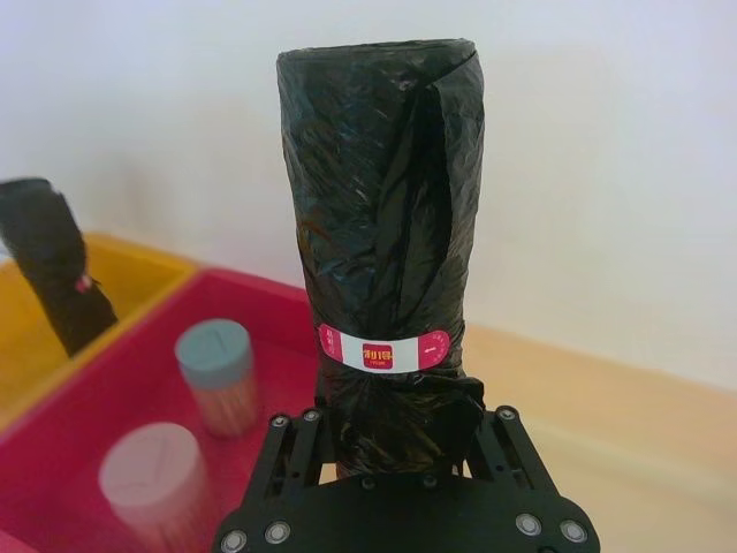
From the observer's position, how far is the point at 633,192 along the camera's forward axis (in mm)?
256

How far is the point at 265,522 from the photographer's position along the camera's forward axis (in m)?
0.101

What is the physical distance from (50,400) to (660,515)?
41.3cm

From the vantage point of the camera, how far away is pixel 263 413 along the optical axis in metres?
0.365

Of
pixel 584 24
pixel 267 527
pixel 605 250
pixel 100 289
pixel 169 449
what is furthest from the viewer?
pixel 100 289

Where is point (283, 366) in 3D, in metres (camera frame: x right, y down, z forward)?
(-0.076, 0.081, 0.406)

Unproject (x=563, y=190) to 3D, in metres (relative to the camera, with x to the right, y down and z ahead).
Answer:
(0.116, -0.051, 0.270)

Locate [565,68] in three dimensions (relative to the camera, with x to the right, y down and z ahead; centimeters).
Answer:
(10.3, -10.9, 23.6)

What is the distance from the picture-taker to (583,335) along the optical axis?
1.044 ft

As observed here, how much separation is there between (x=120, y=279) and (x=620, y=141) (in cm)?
44.8

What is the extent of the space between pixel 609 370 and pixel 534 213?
4.94 inches

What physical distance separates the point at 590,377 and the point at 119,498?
0.302 metres

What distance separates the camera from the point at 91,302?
1.281 feet

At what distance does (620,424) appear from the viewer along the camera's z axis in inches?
13.06

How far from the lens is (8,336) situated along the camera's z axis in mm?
428

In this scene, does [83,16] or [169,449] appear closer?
[169,449]

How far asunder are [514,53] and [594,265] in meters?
0.139

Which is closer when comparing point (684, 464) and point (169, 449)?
point (169, 449)

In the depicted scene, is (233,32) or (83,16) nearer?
(233,32)

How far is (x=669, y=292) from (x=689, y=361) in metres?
0.057

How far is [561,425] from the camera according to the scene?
35.0cm

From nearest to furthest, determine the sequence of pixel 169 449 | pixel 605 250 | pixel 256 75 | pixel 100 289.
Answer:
pixel 169 449
pixel 605 250
pixel 256 75
pixel 100 289

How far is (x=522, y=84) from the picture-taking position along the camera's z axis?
0.815 ft
